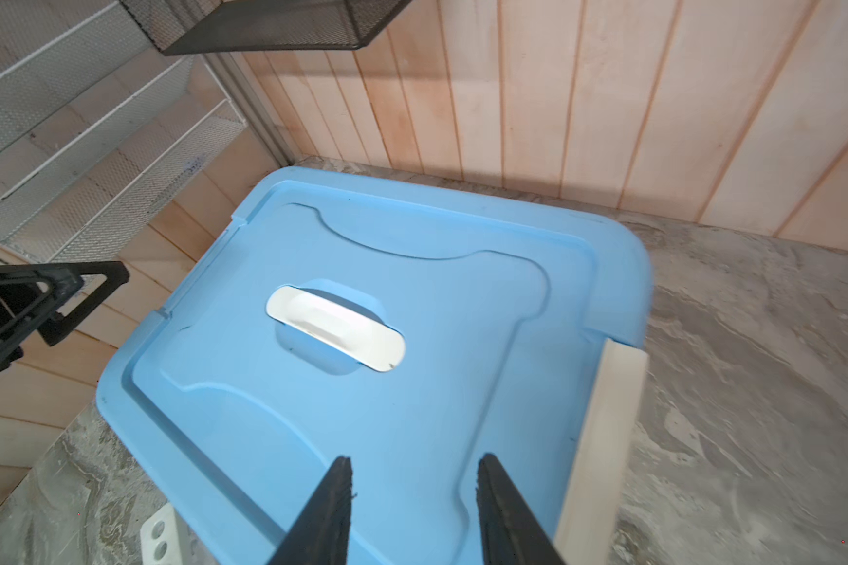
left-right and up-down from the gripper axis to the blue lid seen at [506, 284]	55 mm right, then 4 mm up
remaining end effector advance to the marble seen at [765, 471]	97 mm
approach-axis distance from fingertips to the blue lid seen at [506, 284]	105 mm
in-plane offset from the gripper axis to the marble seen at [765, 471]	268 mm right, then 140 mm down
